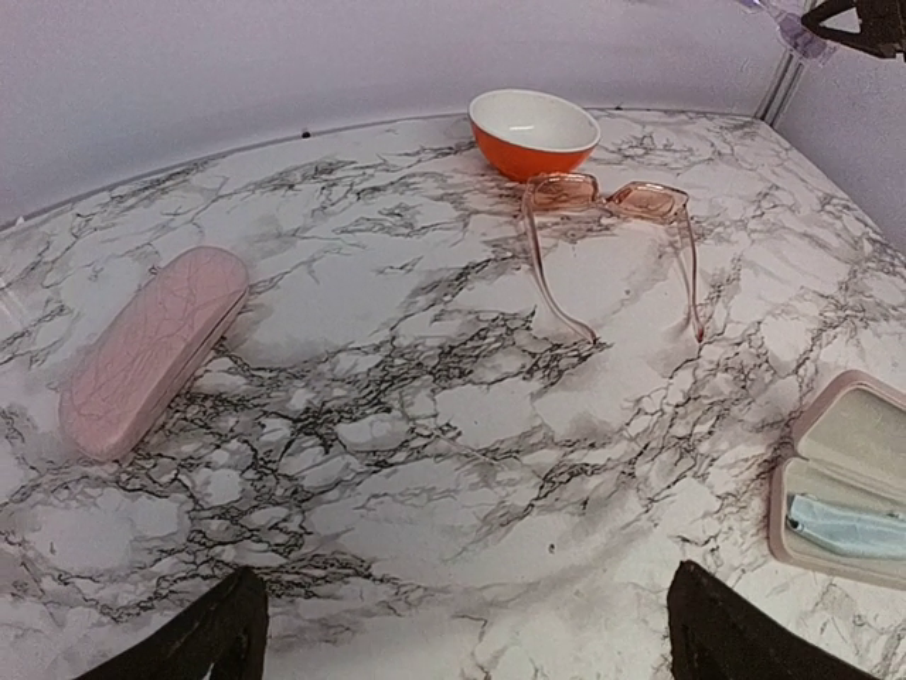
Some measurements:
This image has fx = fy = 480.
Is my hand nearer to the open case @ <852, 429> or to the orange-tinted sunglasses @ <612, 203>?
The open case
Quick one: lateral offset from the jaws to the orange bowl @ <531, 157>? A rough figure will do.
54 mm right
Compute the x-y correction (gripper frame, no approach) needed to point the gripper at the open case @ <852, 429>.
243 mm right, 53 mm down
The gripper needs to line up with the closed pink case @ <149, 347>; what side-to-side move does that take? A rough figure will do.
182 mm left
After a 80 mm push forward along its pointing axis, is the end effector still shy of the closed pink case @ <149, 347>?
Yes
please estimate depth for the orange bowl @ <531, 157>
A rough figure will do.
359 mm
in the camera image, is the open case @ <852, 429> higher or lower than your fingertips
Higher
